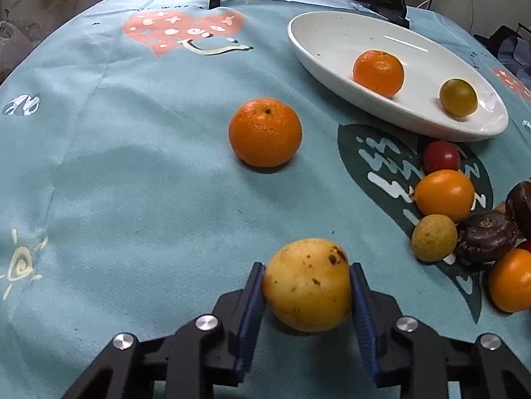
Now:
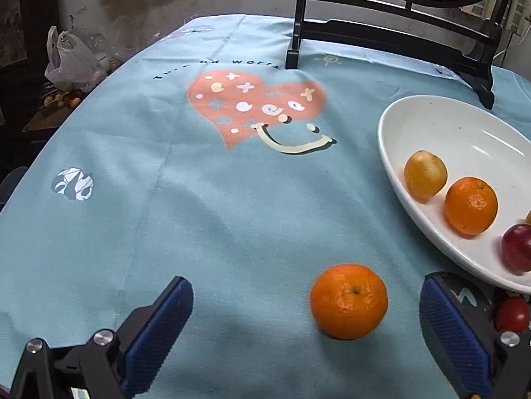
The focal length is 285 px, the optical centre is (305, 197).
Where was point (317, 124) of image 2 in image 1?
[236, 38]
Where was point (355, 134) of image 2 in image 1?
[270, 40]
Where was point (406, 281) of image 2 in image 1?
[321, 125]
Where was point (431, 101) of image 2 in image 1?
[341, 16]
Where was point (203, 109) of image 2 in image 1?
[136, 36]
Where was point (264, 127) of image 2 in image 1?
[189, 41]
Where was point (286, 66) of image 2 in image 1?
[209, 6]
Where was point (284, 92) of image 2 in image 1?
[207, 20]
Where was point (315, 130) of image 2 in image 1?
[234, 41]
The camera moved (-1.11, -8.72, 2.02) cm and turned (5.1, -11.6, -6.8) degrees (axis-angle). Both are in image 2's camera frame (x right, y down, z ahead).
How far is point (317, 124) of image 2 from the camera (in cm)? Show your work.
Same point in image 1: (236, 38)
Lens distortion: too large to triangulate
Estimated depth ≈ 29.1 cm
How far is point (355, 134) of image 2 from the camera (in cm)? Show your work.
Same point in image 1: (270, 40)
Lens distortion: too large to triangulate
Estimated depth ≈ 28.1 cm
